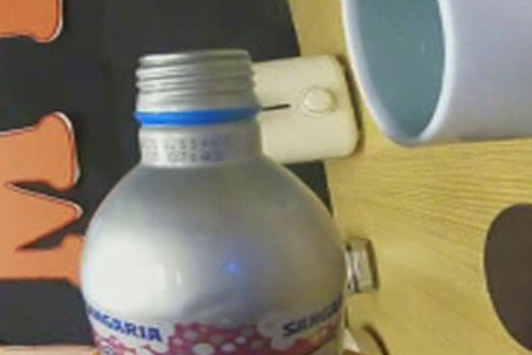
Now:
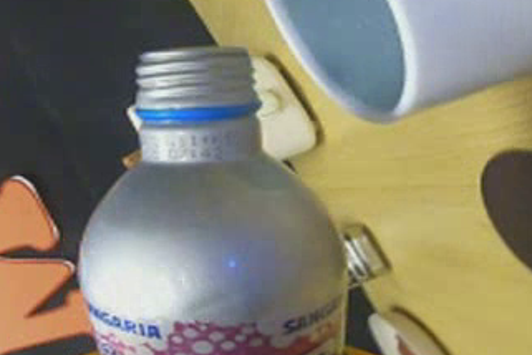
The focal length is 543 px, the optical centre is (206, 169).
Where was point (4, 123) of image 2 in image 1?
[65, 60]
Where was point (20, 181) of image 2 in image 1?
[61, 118]
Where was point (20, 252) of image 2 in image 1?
[35, 186]
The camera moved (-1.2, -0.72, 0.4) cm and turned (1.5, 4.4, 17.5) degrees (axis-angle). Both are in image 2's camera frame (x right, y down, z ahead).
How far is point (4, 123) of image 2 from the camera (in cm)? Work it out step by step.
Match in image 1: (65, 60)
Lens distortion: too large to triangulate
Depth by eye ≈ 73.1 cm
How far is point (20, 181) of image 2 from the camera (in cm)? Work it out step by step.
Match in image 1: (61, 118)
Lens distortion: too large to triangulate
Depth by eye ≈ 74.2 cm
